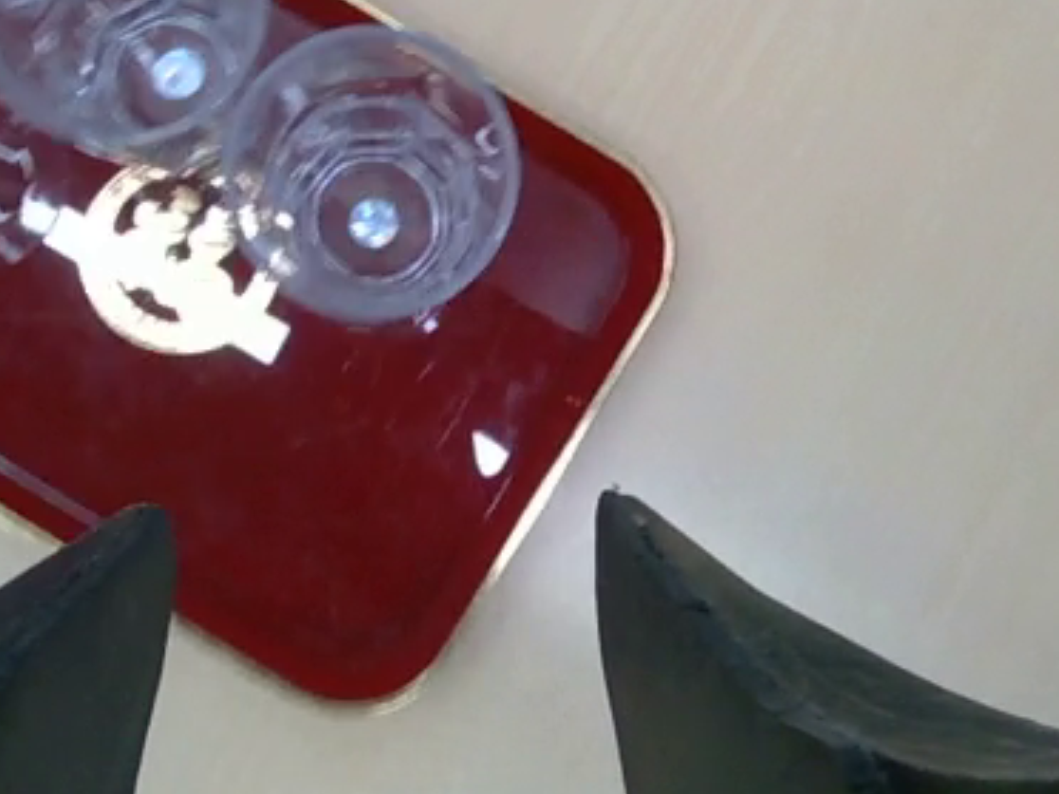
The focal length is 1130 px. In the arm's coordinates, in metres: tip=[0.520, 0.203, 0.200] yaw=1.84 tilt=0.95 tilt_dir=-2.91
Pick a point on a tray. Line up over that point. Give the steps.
Tray: at (360, 516)
Going straight down, the gripper lands at: (382, 495)
Offset right in the picture: about -0.006 m
Offset up in the picture: about -0.006 m
Picture right, in the arm's axes = (cos(yaw), sin(yaw)) = (cos(1.84), sin(1.84)) = (-0.266, 0.964)
Picture up, in the arm's axes = (-sin(yaw), cos(yaw)) = (-0.964, -0.266)
Move = offset right * picture right + offset up * picture up = -0.006 * (-0.266, 0.964) + (-0.006) * (-0.964, -0.266) = (0.007, -0.004) m
Goal = tip + move = (0.520, 0.203) + (0.007, -0.004) = (0.527, 0.199) m
Distance to move = sqrt(0.007^2 + (-0.004)^2) = 0.008 m
Already lined up (within 0.02 m)? 0.008 < 0.02, so yes
